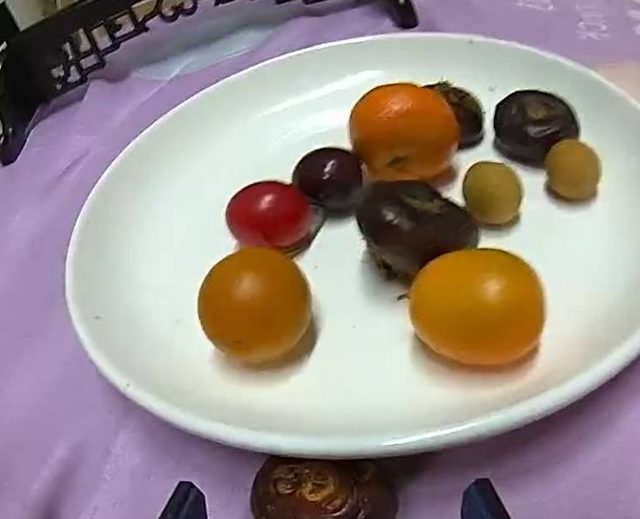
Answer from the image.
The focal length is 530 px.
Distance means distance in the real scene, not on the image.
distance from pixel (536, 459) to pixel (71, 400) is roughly 17.7 centimeters
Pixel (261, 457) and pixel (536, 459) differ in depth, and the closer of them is pixel (536, 459).
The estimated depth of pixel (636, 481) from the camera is 12.3 centimeters.
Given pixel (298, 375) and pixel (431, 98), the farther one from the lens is pixel (431, 98).
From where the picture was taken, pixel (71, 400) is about 19.5 centimeters away.
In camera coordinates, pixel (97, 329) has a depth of 17.2 centimeters.
